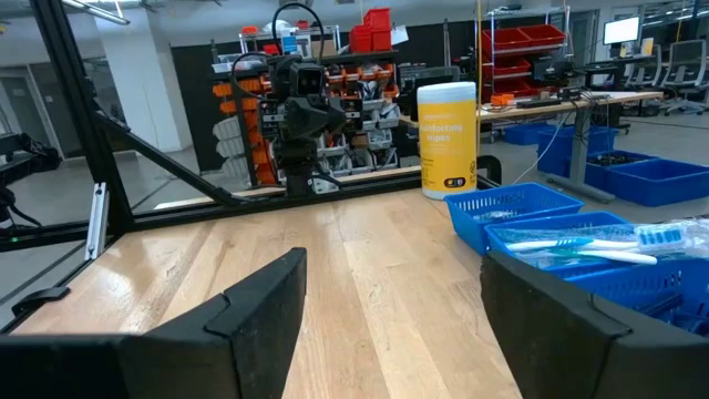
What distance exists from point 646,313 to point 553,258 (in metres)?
0.085

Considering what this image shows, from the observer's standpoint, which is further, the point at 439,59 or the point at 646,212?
the point at 439,59

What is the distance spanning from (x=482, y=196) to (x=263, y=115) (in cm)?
36.2

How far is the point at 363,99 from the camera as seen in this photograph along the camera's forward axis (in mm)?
2230

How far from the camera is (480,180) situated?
0.730 m

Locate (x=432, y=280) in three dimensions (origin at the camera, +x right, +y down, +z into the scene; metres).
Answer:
(0.094, 0.098, 0.443)

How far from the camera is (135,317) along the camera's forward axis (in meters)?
0.433

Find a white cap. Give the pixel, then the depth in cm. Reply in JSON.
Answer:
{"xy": [447, 93], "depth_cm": 63.8}

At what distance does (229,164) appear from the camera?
277.0 centimetres

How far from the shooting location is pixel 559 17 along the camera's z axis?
4.422m

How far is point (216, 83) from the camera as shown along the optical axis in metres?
2.736

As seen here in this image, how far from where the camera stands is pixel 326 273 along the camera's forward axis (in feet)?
1.599

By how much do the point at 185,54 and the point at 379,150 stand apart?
101.90 inches

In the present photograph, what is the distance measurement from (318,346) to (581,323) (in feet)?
1.075

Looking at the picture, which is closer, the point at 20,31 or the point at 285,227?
the point at 285,227

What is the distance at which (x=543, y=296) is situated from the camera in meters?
0.074

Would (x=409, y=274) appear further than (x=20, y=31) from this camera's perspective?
No

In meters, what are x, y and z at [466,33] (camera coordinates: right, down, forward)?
(1.354, -2.048, 4.365)
